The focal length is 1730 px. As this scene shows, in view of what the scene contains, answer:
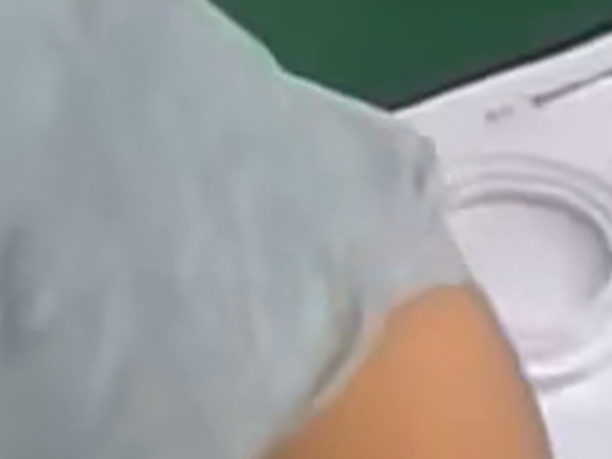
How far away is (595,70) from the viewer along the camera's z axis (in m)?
0.903

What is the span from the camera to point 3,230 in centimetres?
26.0

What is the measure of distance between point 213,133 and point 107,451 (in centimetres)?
6.1

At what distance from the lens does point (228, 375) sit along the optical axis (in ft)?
1.055

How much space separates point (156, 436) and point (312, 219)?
54mm

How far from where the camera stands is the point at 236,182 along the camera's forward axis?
0.321 m

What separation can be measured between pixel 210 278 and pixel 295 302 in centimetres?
2.8

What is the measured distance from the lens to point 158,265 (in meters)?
0.299

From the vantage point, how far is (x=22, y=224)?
0.863 feet

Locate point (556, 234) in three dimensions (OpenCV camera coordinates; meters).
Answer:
(0.116, 0.002, 0.808)

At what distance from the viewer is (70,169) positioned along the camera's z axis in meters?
0.268

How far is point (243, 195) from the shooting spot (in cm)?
32.2

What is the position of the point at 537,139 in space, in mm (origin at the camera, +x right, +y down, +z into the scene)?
(117, -45, 877)

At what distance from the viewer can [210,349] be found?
1.036 ft

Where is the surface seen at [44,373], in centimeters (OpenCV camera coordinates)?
(-4.4, 2.4, 29.1)

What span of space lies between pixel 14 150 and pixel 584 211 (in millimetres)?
582
